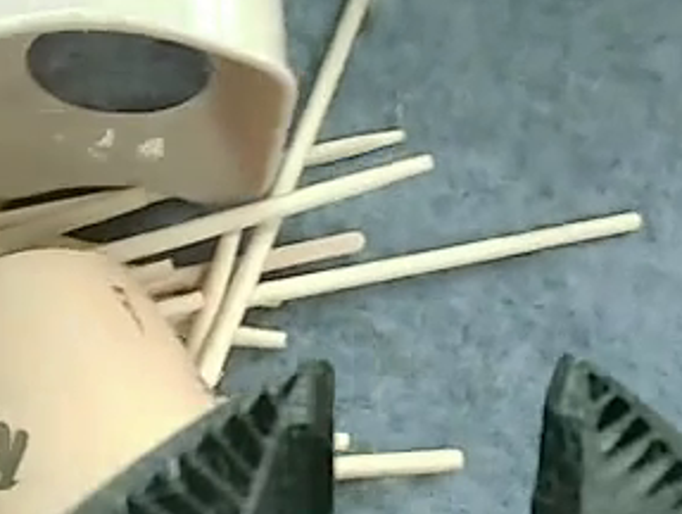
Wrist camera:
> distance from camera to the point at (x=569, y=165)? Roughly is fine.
12 in
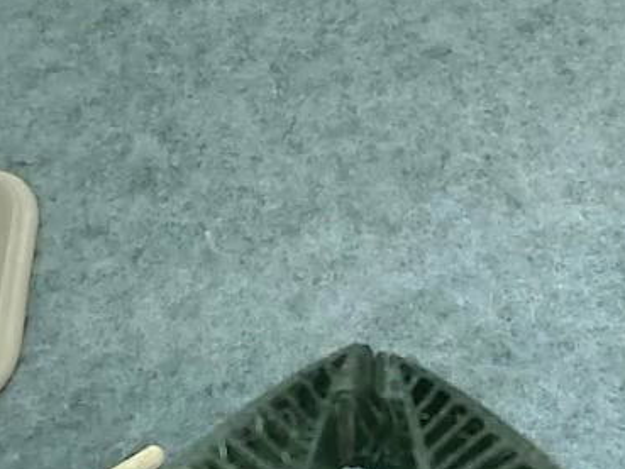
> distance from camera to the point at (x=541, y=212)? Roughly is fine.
8 in
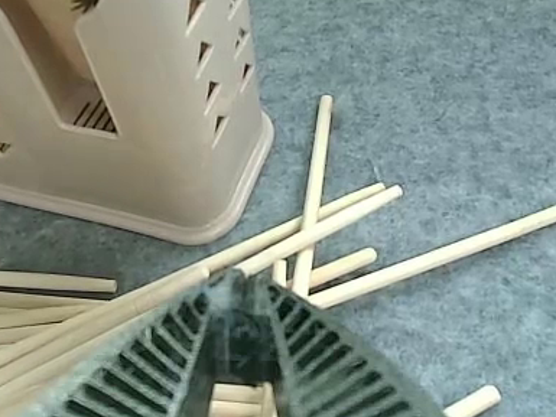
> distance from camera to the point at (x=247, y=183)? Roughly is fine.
10 in
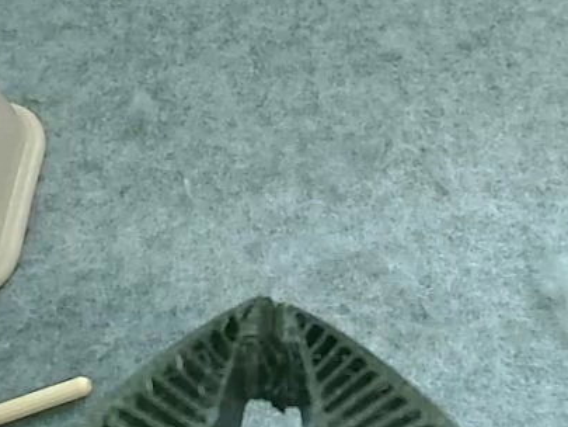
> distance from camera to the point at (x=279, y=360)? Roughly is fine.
4 in
